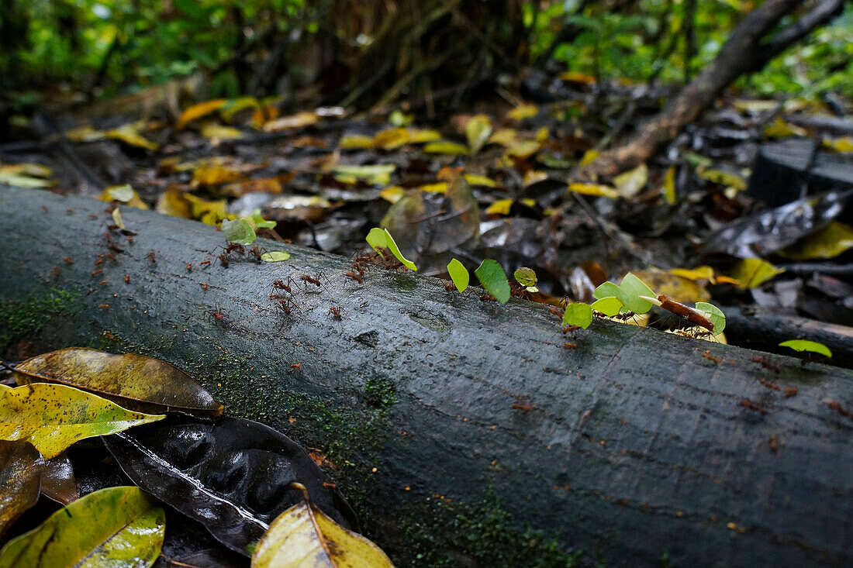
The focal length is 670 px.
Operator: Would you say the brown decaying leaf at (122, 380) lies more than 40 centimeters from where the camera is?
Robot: Nope.
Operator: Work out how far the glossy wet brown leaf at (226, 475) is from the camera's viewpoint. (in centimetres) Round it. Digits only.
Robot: 23
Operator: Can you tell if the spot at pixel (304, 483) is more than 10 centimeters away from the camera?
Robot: Yep.
